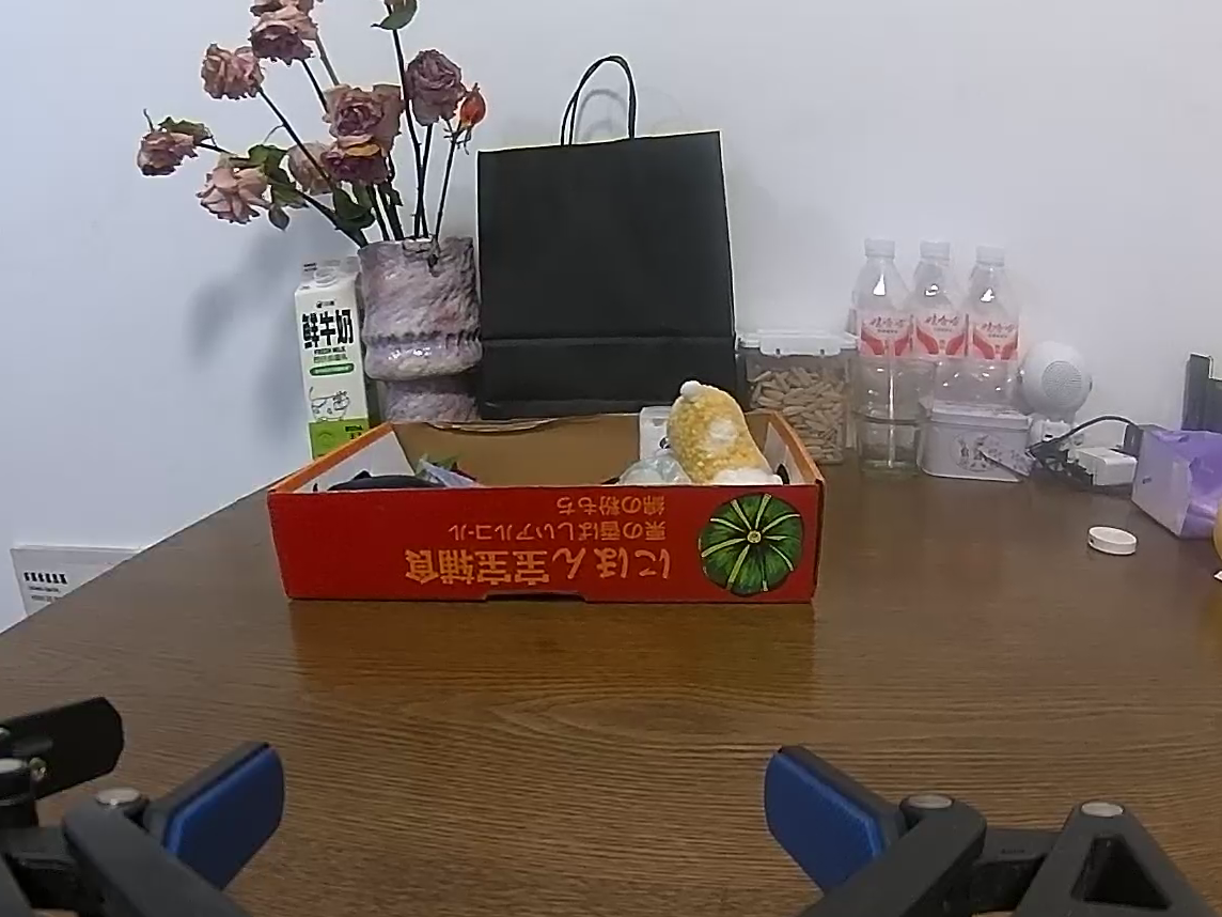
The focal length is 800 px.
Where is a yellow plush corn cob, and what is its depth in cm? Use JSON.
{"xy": [714, 435], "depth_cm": 50.6}
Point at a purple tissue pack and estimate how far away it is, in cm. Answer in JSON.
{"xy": [1189, 478], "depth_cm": 47.5}
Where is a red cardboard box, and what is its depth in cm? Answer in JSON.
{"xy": [548, 547], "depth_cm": 45.4}
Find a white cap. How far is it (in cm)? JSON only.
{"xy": [1112, 539], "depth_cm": 48.0}
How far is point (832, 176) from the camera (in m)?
0.74
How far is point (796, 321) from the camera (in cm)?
80.7
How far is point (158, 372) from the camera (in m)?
1.06
